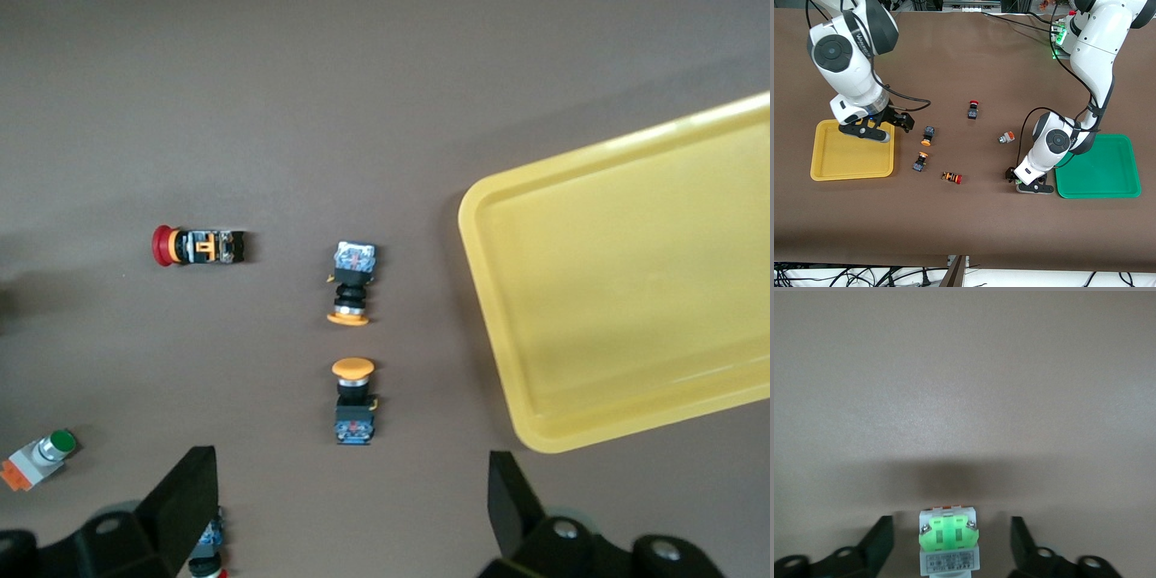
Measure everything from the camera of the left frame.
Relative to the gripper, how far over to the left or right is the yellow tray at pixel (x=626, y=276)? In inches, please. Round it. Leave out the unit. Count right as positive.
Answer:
+9
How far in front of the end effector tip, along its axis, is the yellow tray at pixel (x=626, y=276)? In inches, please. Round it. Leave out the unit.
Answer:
11
